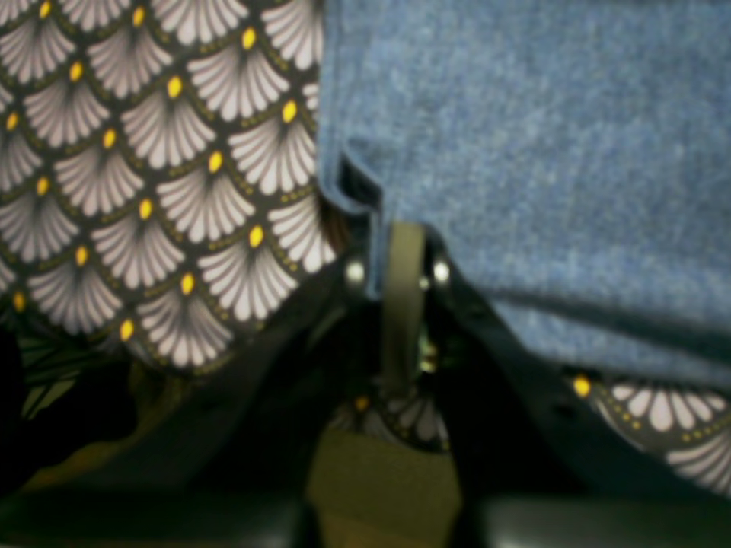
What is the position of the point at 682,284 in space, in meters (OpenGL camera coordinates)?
(0.078, -0.003, -0.098)

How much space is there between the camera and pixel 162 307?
133mm

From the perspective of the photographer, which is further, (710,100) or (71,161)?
(71,161)

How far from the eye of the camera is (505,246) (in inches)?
4.20

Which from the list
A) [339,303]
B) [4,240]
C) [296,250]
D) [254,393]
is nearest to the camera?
[254,393]

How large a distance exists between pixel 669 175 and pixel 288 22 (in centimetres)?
11.7

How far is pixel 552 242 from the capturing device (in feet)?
0.344

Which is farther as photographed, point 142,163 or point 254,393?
point 142,163

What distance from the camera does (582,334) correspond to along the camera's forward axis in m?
0.103

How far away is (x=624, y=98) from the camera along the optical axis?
0.341 feet

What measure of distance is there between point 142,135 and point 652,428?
0.569 feet

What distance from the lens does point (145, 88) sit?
0.451 feet

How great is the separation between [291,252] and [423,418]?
0.062 m

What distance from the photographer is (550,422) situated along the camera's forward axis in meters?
0.059

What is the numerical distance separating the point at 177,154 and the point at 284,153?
0.117 ft

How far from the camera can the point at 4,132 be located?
0.149 meters

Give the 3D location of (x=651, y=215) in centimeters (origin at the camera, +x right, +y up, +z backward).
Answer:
(7.3, 1.5, -10.2)

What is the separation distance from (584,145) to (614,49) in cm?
2.6

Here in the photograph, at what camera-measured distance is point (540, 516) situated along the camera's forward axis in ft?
0.121

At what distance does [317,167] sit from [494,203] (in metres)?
0.053

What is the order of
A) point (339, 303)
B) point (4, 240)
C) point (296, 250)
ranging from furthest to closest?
point (4, 240), point (296, 250), point (339, 303)

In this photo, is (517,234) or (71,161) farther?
(71,161)

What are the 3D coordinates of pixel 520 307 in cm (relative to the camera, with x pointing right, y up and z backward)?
(4.0, -0.9, -10.6)
